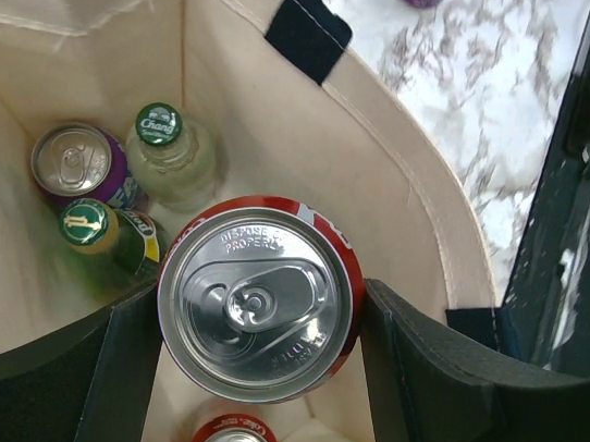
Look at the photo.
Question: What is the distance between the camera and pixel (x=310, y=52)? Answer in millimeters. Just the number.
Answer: 210

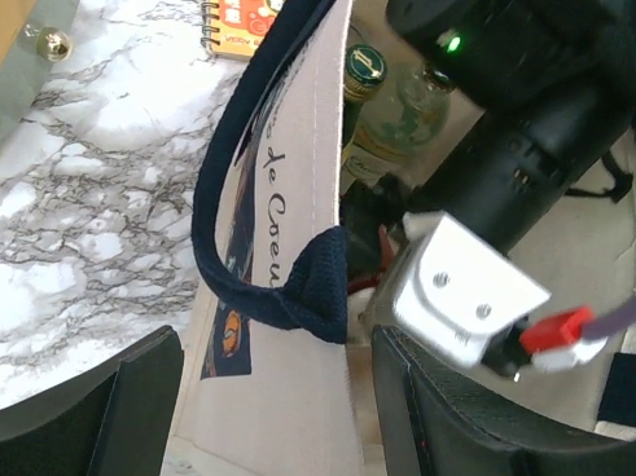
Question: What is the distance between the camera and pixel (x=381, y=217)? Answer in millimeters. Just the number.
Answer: 264

